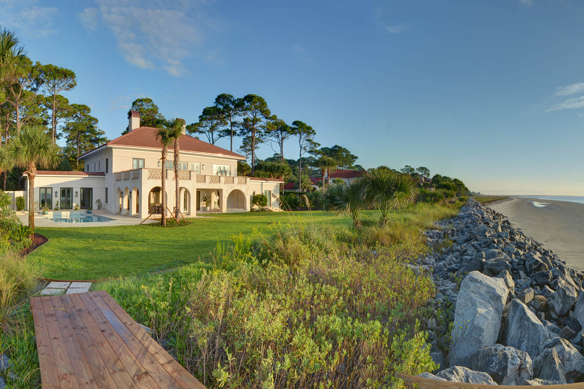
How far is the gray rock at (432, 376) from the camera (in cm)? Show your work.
Edge pixels: (417, 375), (447, 380)
True size ≈ 24.0 cm
Size in pixels = √((447 - 417)² + (380 - 375)²) = 30 px
Focal length ≈ 300 px
Distance from the camera = focal length · true size / size in pixels = 300 · 24.0 / 30 = 240.0 cm
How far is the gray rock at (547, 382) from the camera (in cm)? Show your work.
Edge pixels: (523, 382), (565, 382)
True size ≈ 38.3 cm
Size in pixels = 565 - 523 = 42 px
Distance from the camera = focal length · true size / size in pixels = 300 · 38.3 / 42 = 273.6 cm
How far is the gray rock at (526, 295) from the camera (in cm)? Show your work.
Edge pixels: (516, 295), (534, 295)
True size ≈ 28.8 cm
Size in pixels = 534 - 516 = 18 px
Distance from the camera = focal length · true size / size in pixels = 300 · 28.8 / 18 = 480.0 cm
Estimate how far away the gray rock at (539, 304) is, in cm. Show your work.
Edge pixels: (539, 295), (539, 311)
True size ≈ 26.8 cm
Size in pixels = 311 - 295 = 16 px
Distance from the camera = focal length · true size / size in pixels = 300 · 26.8 / 16 = 502.5 cm
